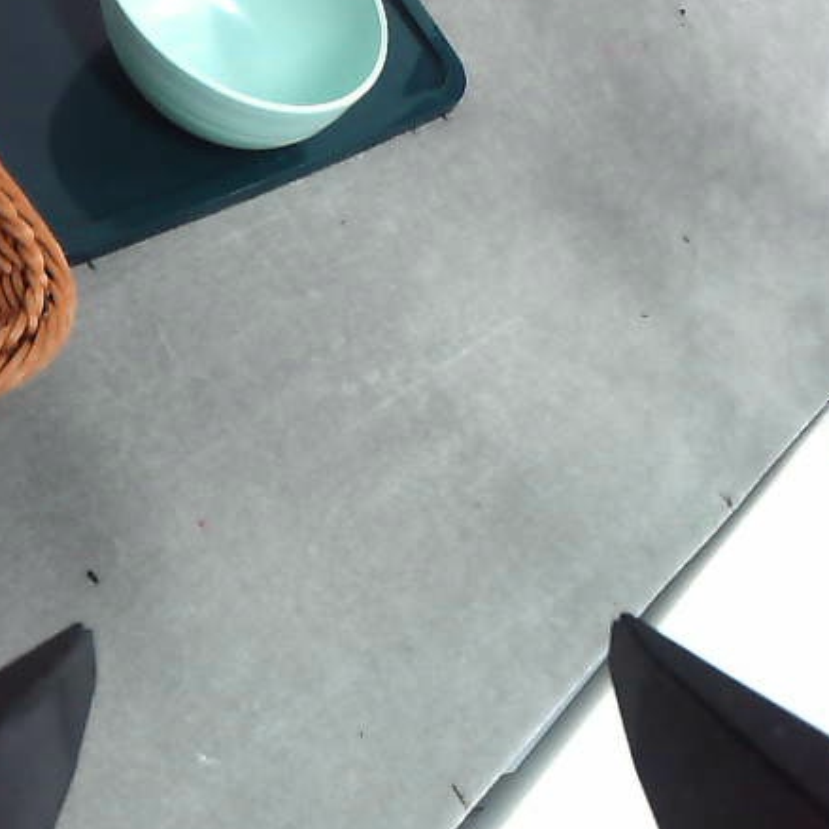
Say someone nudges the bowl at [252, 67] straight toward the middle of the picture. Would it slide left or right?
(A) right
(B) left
A

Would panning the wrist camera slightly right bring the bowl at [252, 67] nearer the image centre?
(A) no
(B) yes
A

